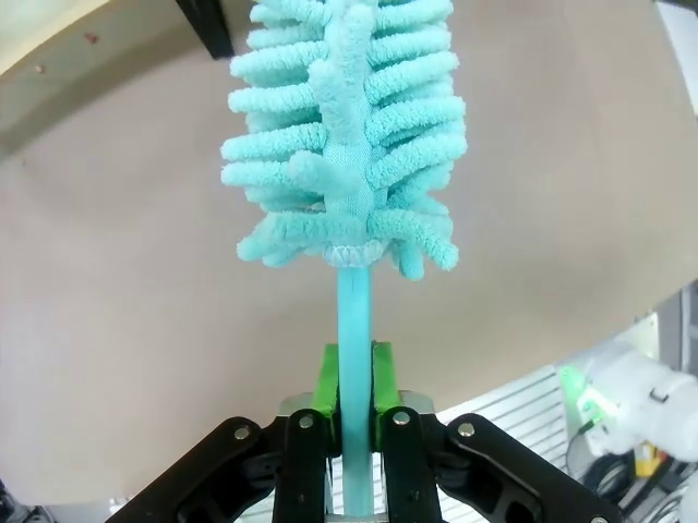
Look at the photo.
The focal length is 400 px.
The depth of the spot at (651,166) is 0.397 m.
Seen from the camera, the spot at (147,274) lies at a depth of 0.367 m.
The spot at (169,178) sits 0.358 m from the camera.
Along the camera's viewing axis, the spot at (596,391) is 0.540 m out.
